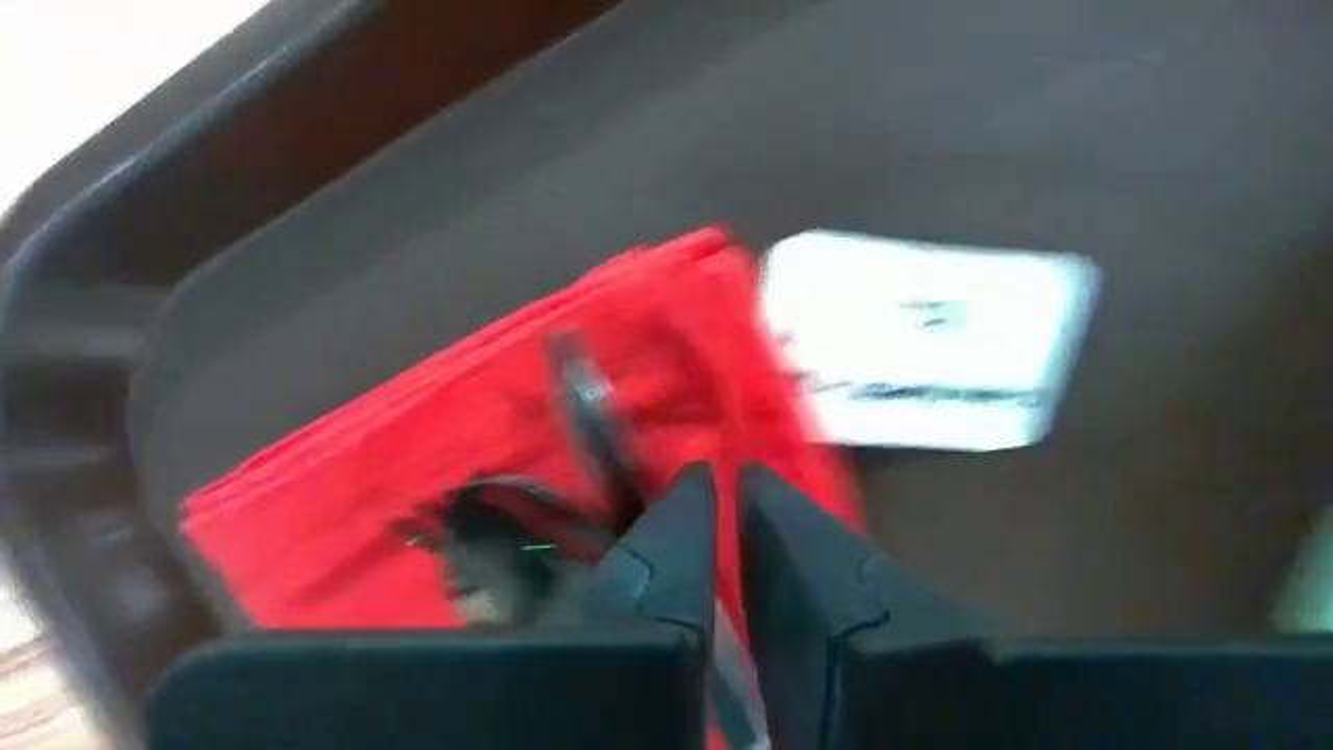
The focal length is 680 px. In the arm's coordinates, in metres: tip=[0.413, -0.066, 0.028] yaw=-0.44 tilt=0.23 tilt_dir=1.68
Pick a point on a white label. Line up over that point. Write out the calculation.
White label: at (929, 340)
Spot straight below the gripper: (739, 456)
Offset right in the image ≈ 0.035 m
Offset up in the image ≈ 0.024 m
Image right, in the arm's axes = (cos(yaw), sin(yaw)) = (cos(-0.44), sin(-0.44)) = (0.905, -0.426)
Image up, in the arm's axes = (-sin(yaw), cos(yaw)) = (0.426, 0.905)
Move = offset right · image right + offset up · image up = 0.035 · (0.905, -0.426) + 0.024 · (0.426, 0.905) = (0.042, 0.007) m
New position = tip + move = (0.413, -0.066) + (0.042, 0.007) = (0.455, -0.059) m
Length of the move = √(0.042² + 0.007²) = 0.043 m
Lined up already (within 0.02 m)? 0.043 ≥ 0.02, so no
